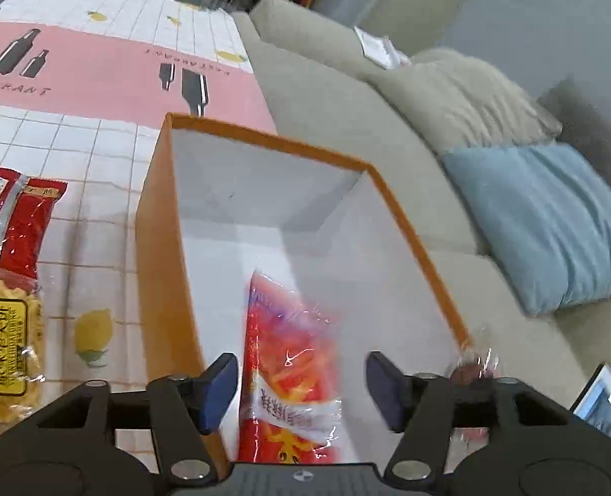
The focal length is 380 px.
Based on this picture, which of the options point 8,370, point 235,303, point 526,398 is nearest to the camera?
point 526,398

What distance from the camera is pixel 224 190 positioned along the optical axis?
322 mm

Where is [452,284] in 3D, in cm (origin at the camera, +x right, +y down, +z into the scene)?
(21.6, 5.2, 52.2)

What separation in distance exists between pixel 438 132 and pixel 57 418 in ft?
3.096

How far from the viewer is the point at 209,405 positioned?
0.322ft

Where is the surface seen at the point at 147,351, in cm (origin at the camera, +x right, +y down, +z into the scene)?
(-11.3, 7.3, 24.4)

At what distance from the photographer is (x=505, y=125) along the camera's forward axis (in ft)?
2.819

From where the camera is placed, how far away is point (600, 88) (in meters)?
0.870

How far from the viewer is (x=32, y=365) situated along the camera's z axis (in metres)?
0.163

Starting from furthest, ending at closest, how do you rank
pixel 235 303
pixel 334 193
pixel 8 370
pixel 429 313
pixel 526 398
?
pixel 334 193, pixel 235 303, pixel 429 313, pixel 8 370, pixel 526 398

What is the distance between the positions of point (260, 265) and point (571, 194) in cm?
72.9

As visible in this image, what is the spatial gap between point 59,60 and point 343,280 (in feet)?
1.686

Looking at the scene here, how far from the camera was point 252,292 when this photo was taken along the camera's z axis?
1.103ft

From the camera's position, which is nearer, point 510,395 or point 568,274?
point 510,395

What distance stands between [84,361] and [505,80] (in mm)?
1202

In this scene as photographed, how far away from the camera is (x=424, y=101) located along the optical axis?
0.910m

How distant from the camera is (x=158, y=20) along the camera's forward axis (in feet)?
2.204

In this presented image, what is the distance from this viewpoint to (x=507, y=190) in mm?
701

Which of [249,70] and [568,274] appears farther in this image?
[249,70]

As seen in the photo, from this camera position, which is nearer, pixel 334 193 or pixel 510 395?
pixel 510 395

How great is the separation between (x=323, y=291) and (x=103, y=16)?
0.695 m

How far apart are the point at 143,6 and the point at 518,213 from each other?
0.946 metres

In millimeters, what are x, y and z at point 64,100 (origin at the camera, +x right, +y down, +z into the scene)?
(-299, -190, 373)
